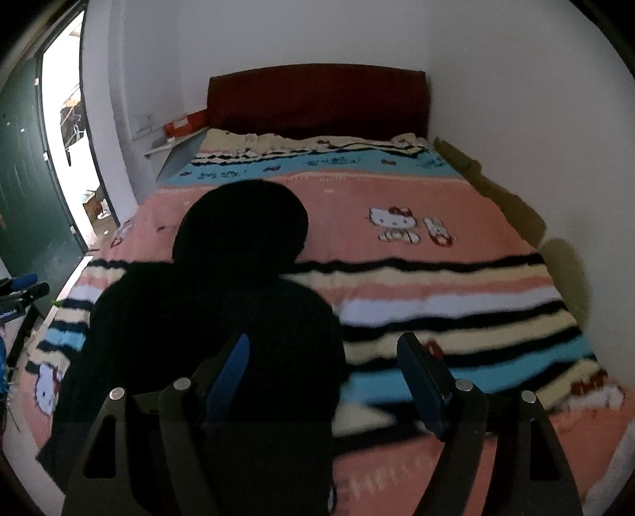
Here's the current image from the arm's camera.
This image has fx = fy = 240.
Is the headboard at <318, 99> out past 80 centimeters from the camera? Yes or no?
Yes
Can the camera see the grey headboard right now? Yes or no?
No
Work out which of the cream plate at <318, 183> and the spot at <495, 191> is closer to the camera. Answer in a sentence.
I don't see any cream plate in this image.
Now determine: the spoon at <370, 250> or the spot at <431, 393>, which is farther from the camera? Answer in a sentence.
I can't answer that: there isn't a spoon in the photo.
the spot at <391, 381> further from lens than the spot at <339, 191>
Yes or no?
No
